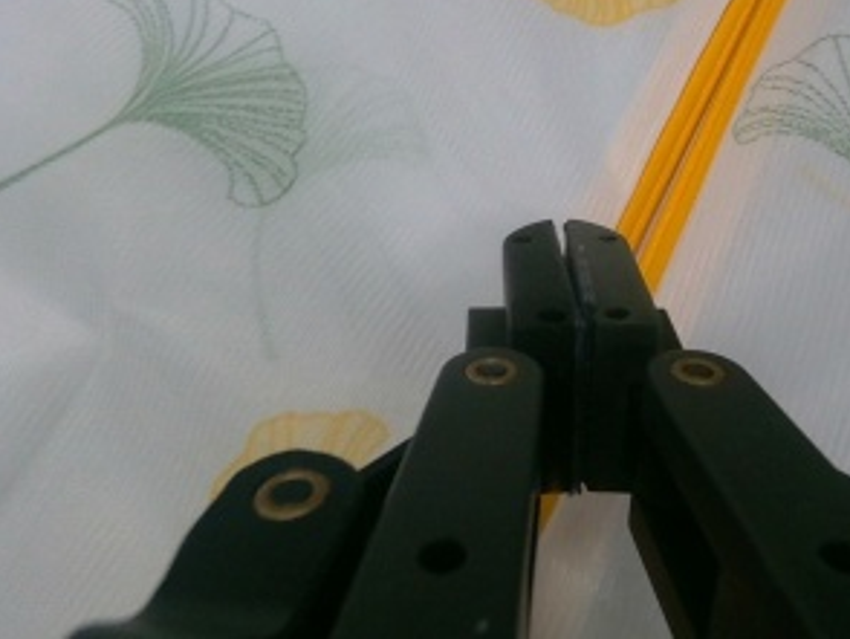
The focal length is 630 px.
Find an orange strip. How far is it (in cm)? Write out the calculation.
Position in the image: (712, 76)
Edge pixels: (680, 95), (730, 118)
Apparent size = √((730 - 680)² + (118 - 95)²) = 55 px
Real size ≈ 1.2 cm
Distance = focal length × real size / apparent size = 630 × 1.2 / 55 = 13.7 cm
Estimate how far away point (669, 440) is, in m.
0.06
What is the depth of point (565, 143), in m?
0.13
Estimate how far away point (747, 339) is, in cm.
11.7
